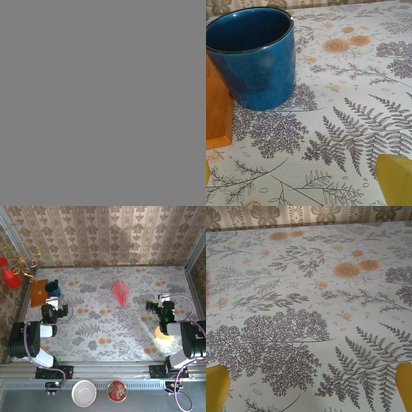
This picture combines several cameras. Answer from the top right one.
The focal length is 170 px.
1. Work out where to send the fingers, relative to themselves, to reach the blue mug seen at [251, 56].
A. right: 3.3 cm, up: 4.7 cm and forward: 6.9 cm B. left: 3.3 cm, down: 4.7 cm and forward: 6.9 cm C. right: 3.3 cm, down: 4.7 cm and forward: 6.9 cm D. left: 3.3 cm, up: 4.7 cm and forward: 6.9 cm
D
